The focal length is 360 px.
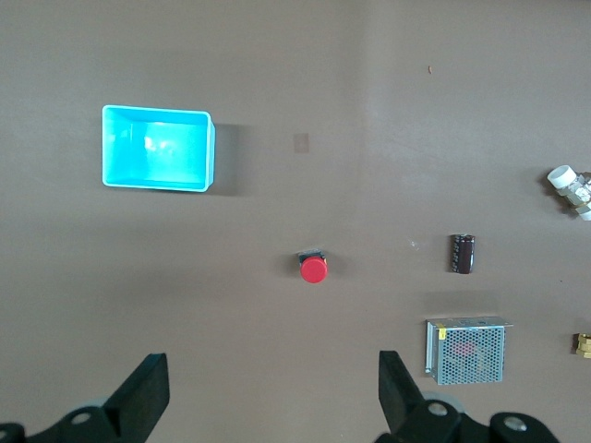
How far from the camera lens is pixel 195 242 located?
0.57 metres

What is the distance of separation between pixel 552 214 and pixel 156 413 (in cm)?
66.8

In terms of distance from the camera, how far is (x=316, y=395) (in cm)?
61.7

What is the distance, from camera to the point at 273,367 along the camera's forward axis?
0.61m

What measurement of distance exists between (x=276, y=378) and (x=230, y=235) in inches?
10.17

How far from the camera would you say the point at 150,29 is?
0.53 meters

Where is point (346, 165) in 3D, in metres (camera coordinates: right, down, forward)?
(0.077, -0.095, 0.569)

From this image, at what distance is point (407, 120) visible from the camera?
22.15 inches

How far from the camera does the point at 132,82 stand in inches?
21.22

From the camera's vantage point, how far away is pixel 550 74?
56.2 centimetres

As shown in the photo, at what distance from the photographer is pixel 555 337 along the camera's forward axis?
62.1 centimetres

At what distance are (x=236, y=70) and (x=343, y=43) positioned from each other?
0.17 meters

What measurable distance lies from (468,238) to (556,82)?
283mm

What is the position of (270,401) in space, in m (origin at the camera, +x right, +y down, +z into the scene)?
(-0.049, 0.303, 0.615)

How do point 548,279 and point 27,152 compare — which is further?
point 548,279

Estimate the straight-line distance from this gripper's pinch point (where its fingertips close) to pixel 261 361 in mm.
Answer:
474

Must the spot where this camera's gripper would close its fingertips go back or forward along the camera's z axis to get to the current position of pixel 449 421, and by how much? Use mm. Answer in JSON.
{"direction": "back", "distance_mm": 65}

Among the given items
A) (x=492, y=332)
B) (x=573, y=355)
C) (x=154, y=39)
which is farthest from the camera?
(x=573, y=355)

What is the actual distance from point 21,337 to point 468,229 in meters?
0.76

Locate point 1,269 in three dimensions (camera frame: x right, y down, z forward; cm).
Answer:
(-47.4, 6.9, 56.6)

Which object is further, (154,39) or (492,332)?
(492,332)

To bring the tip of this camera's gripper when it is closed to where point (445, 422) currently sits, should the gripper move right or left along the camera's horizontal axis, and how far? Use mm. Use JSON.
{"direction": "right", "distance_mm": 51}

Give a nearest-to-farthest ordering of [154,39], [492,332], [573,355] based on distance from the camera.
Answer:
[154,39]
[492,332]
[573,355]

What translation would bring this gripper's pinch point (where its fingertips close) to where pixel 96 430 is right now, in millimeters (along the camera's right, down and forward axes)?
(-45, -6, -67)

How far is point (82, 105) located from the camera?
540 millimetres

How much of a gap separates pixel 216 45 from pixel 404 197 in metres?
0.37
